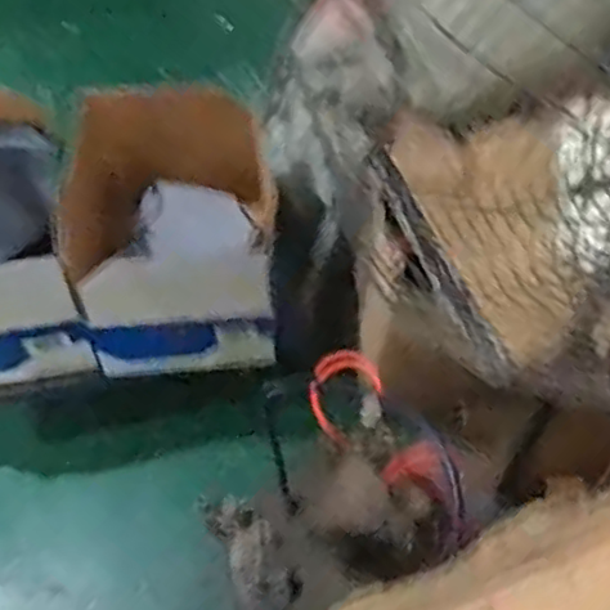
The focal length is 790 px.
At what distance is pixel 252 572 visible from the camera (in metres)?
1.103

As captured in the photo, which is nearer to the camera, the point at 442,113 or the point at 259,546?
the point at 259,546

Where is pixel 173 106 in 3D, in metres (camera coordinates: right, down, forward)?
(-0.262, -0.404, 1.648)

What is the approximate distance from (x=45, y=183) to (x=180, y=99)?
315 millimetres

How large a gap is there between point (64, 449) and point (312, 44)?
97.7 centimetres

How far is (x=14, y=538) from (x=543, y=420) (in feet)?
3.510

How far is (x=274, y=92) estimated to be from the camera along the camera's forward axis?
1720 millimetres

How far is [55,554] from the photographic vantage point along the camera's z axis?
158.5cm

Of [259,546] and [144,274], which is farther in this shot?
[144,274]

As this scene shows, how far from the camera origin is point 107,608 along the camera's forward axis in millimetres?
1515

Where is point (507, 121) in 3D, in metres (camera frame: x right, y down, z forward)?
(0.361, -0.325, 1.379)

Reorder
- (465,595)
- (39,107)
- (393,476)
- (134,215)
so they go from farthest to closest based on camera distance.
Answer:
(134,215)
(39,107)
(393,476)
(465,595)

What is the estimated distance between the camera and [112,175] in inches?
66.12

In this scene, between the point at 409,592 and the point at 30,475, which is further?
the point at 30,475

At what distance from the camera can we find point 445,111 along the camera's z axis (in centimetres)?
138.8

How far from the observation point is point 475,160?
1.401 meters

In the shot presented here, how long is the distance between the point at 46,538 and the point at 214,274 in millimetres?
646

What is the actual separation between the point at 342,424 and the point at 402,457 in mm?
122

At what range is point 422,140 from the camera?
1424 mm

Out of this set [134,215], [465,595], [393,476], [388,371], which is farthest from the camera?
[134,215]

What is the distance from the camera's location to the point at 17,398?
5.161 feet

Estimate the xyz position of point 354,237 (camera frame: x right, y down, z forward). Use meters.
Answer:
(0.096, -0.127, 1.473)

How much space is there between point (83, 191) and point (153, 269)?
345 mm
